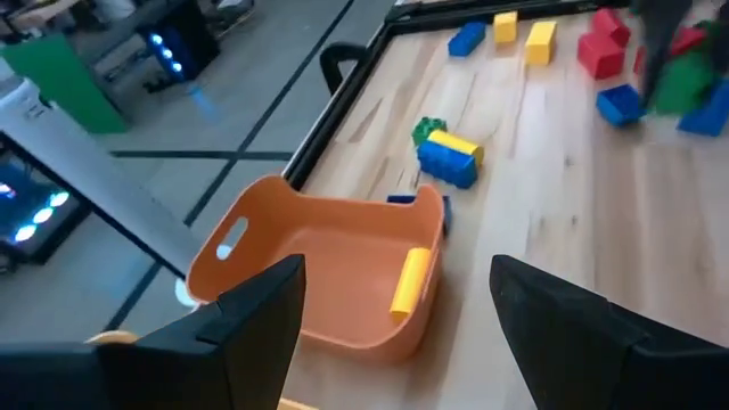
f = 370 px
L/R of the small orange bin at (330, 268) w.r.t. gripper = left
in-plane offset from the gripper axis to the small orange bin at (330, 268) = 4.8cm left, 12.8cm down
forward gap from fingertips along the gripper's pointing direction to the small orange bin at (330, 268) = 23.3cm
